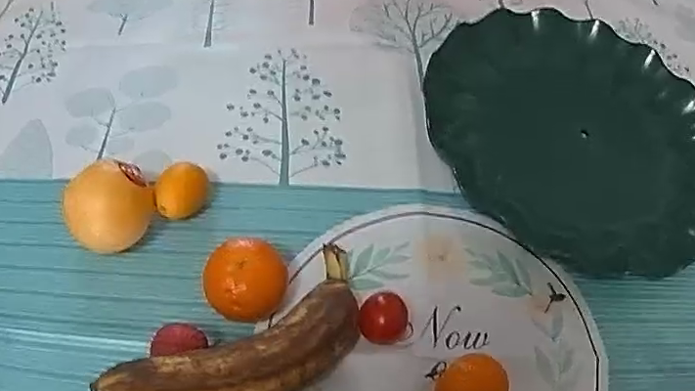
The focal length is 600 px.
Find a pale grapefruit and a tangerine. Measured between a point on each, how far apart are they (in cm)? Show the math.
Pale grapefruit: at (108, 206), depth: about 32.9 cm
Tangerine: at (244, 277), depth: about 31.2 cm
Difference in the image plane: about 8.7 cm
Depth difference = 32.9 - 31.2 = 1.7 cm
Straight-line distance = sqrt(difference in the image plane^2 + depth difference^2) = sqrt(8.7^2 + 1.7^2) = 8.9 cm
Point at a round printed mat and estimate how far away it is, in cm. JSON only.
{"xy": [528, 270], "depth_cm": 34.2}
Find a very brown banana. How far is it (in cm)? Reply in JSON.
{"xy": [230, 368], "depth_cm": 27.6}
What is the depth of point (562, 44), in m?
0.420
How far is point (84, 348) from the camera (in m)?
0.332
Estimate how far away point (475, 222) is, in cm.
36.1
